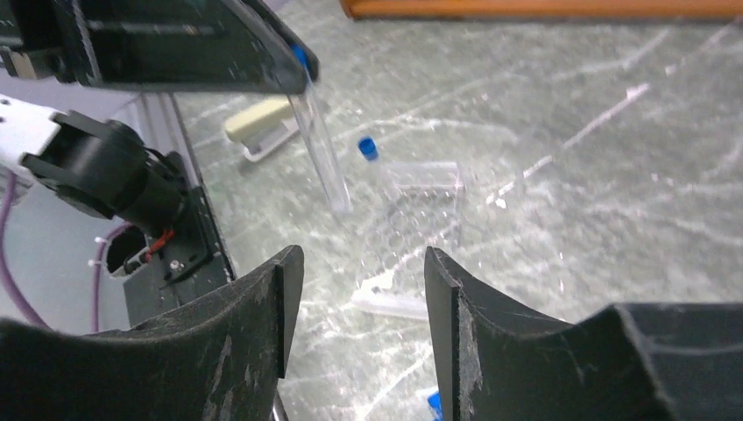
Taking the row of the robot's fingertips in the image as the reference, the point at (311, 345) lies below it.
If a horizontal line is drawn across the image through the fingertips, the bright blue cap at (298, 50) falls above it.
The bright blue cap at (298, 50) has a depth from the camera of 6.4 in.
